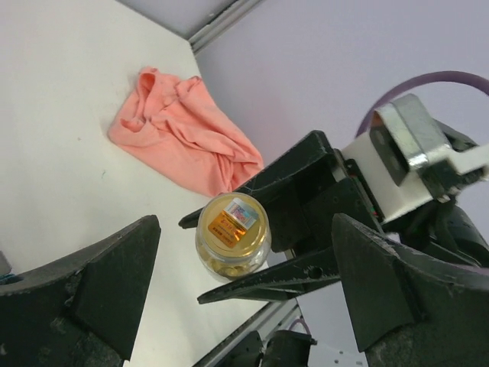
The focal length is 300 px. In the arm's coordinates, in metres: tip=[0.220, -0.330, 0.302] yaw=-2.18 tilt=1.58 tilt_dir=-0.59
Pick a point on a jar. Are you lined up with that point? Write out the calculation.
Jar: at (233, 236)
Spot straight below the gripper: (202, 239)
Offset right in the picture: about 0.011 m
Offset up in the picture: about 0.002 m
Picture right, in the arm's axes = (cos(yaw), sin(yaw)) = (cos(-2.18), sin(-2.18)) = (-0.572, -0.820)
Picture up, in the arm's axes = (-sin(yaw), cos(yaw)) = (0.820, -0.572)
Move = offset right * picture right + offset up * picture up = 0.011 * (-0.572, -0.820) + 0.002 * (0.820, -0.572) = (-0.005, -0.010) m
Goal = tip + move = (0.220, -0.330) + (-0.005, -0.010) = (0.215, -0.340) m
Length of the move = sqrt((-0.005)^2 + (-0.010)^2) = 0.011 m
Lined up (within 0.02 m)? 0.011 < 0.02, so yes
